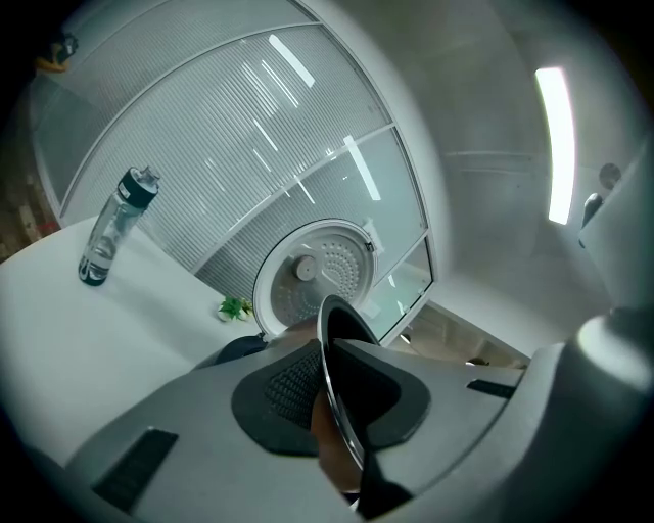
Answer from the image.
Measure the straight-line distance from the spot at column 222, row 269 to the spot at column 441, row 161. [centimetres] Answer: Around 234.1 centimetres
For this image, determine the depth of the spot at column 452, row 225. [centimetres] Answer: Around 172.1 centimetres
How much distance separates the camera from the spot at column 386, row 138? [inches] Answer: Around 38.9 inches
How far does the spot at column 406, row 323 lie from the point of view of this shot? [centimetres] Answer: Around 192.8 centimetres
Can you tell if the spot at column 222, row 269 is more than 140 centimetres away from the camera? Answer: No
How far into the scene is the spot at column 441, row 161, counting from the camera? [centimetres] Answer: Around 132.7 centimetres
